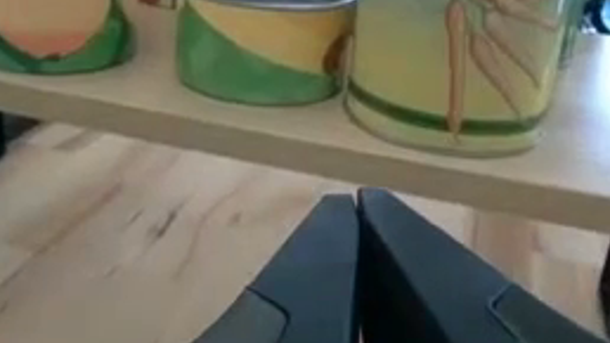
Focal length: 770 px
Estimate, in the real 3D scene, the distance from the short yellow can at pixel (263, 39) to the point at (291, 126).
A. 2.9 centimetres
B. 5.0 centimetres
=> A
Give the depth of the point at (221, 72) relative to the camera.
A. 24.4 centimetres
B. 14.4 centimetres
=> A
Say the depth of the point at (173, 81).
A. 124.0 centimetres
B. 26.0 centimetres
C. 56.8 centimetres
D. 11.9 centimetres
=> B
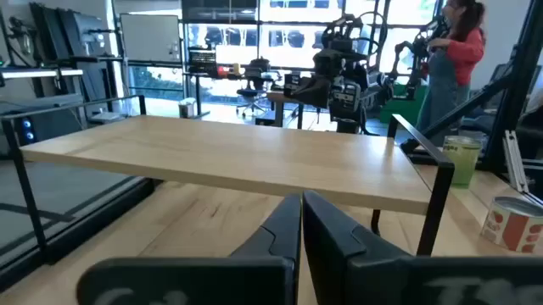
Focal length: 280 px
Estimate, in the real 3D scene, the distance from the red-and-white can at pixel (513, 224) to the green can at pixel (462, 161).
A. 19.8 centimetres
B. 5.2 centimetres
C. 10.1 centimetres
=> A
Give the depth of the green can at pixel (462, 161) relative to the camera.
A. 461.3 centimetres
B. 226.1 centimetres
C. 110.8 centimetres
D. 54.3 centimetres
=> D
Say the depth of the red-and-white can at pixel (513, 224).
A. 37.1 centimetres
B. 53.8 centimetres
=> A
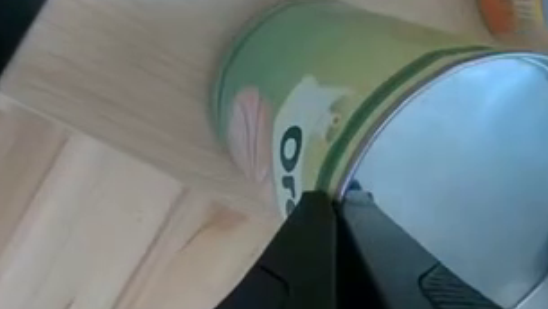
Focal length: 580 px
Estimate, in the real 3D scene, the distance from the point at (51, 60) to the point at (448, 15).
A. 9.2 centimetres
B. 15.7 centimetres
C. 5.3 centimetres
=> B
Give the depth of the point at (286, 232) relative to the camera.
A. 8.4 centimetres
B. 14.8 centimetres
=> A
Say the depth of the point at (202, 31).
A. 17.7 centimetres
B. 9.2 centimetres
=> A
